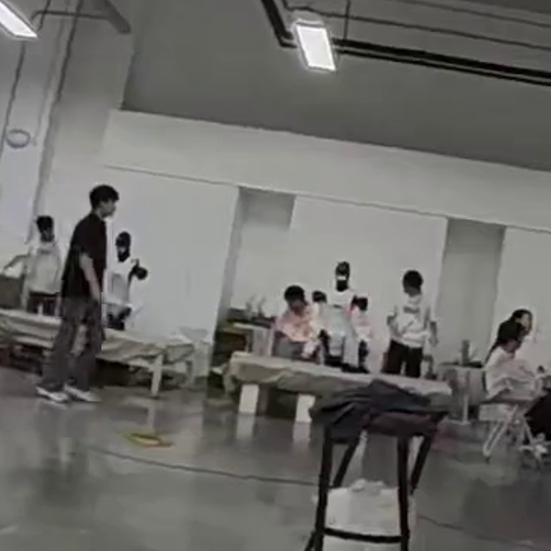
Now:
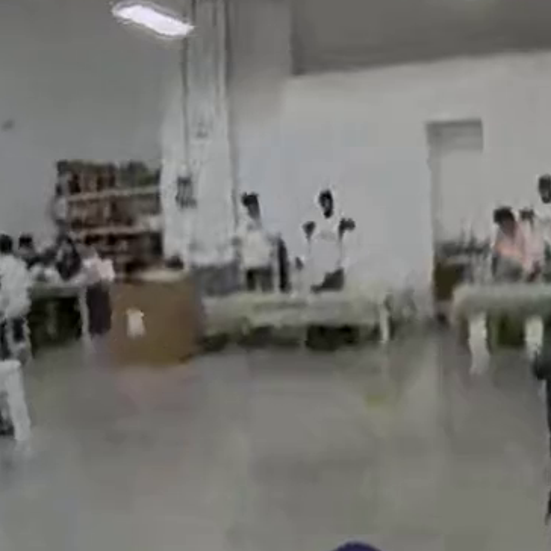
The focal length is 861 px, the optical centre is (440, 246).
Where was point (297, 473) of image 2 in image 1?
[48, 486]
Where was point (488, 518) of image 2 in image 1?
out of view
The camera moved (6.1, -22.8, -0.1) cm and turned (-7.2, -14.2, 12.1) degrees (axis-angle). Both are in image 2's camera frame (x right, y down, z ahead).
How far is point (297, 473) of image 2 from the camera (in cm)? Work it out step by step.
Match in image 1: (48, 486)
Lens distortion: too large to triangulate
Depth ≈ 422.9 cm
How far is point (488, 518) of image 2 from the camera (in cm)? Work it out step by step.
Match in image 1: out of view, so can't triangulate
Depth ≈ 344.4 cm
